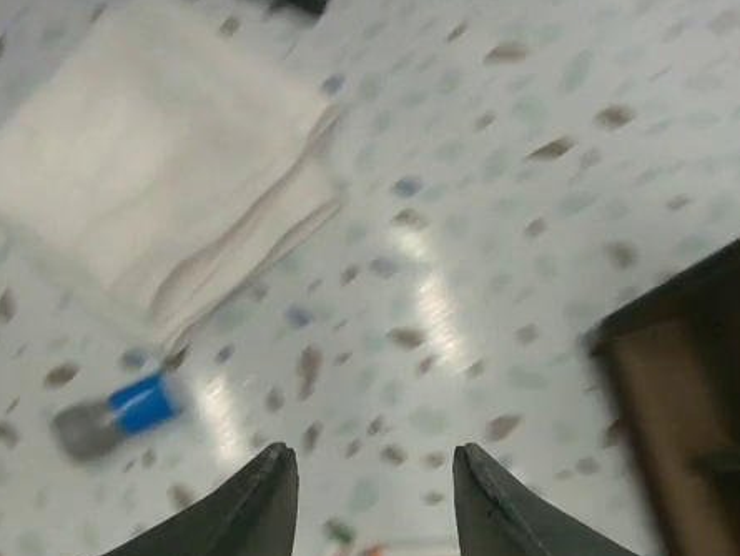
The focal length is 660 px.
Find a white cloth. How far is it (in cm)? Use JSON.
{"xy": [160, 173], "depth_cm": 38.7}
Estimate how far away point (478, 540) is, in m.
0.111
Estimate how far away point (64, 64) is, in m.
0.416
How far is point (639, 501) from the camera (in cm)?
35.0
